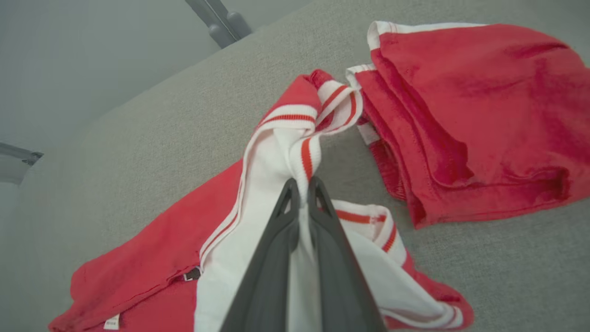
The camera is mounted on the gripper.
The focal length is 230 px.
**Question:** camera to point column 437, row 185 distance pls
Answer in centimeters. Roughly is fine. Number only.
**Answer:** 16

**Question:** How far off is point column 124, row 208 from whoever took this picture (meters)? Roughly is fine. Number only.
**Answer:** 0.31

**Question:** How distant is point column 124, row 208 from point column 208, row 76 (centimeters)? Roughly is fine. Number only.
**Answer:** 22

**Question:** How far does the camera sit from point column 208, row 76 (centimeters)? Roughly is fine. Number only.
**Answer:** 34

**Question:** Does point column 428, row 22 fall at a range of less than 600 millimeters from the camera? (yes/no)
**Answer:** yes

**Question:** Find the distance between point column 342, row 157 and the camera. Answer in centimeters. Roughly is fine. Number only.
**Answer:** 23

